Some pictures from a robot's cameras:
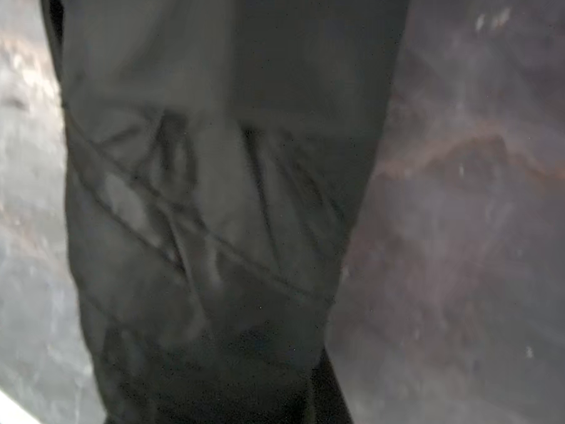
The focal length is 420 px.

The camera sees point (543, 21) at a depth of 9.8cm.
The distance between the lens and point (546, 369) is 12.6cm.
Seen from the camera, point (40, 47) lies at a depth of 9.4cm.
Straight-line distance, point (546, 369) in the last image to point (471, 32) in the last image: 8.2cm.
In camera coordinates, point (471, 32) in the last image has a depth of 9.8cm.
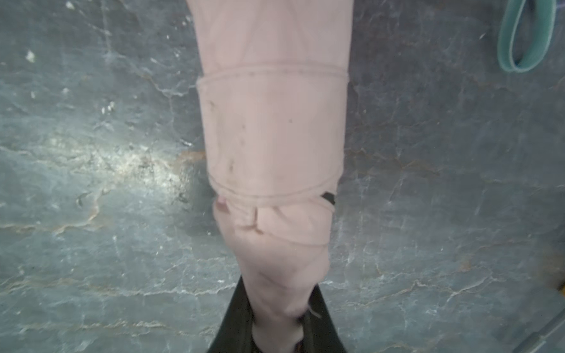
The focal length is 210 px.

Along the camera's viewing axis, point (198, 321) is 14.6cm out.
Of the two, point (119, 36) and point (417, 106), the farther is point (417, 106).
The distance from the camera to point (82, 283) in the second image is 11.7cm.
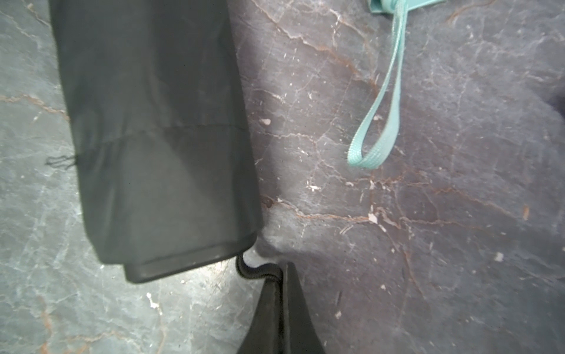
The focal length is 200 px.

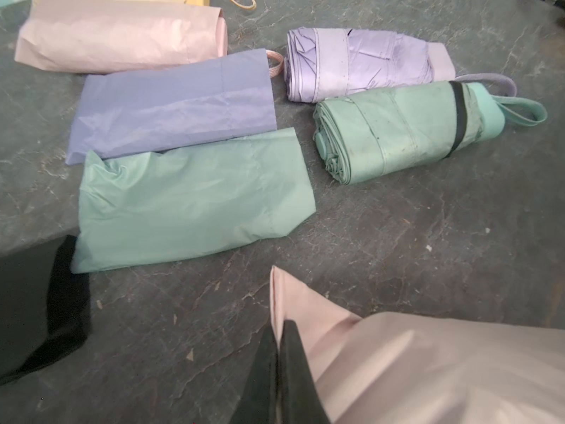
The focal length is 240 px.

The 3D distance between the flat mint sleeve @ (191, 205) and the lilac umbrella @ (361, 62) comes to 18.5cm.
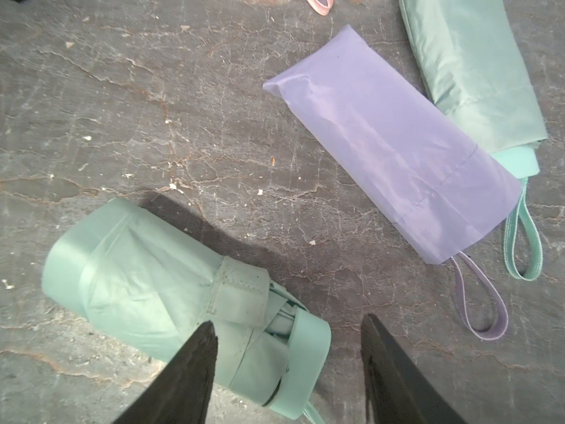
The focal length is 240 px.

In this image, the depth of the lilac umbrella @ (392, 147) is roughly 15.9cm.
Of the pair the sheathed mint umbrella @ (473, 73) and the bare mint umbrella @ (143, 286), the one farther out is the sheathed mint umbrella.
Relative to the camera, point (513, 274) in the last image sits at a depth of 18.8cm.
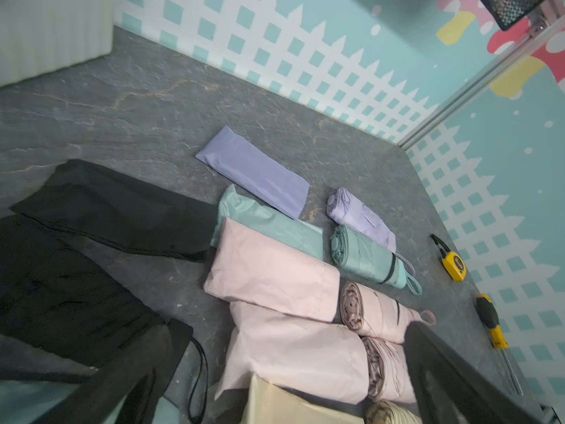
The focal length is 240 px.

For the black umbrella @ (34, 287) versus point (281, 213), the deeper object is point (281, 213).
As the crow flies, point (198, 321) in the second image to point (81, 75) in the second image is 14.7cm.
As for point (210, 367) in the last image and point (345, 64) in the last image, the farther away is point (345, 64) in the last image.
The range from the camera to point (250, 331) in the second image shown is 7.0cm.
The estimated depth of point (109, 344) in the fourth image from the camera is 15.4cm.
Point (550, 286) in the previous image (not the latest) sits 19.0cm from the camera.
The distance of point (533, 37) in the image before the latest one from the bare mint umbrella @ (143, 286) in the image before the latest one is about 39.2cm.
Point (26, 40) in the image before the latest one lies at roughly 18.6cm from the camera.
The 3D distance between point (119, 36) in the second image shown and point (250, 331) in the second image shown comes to 11.8cm.
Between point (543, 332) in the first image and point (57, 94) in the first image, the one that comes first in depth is point (57, 94) in the first image.
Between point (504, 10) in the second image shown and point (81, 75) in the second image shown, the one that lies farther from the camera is point (504, 10) in the second image shown.
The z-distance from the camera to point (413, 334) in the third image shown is 9.7cm.
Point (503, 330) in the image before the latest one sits 17.5cm from the camera.
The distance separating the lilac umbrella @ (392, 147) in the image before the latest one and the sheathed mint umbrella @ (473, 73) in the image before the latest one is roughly 8.9cm.
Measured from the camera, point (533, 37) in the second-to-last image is 22.8cm away.
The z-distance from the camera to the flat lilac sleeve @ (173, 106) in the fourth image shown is 18.4cm.
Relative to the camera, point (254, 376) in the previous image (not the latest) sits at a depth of 12.7cm.
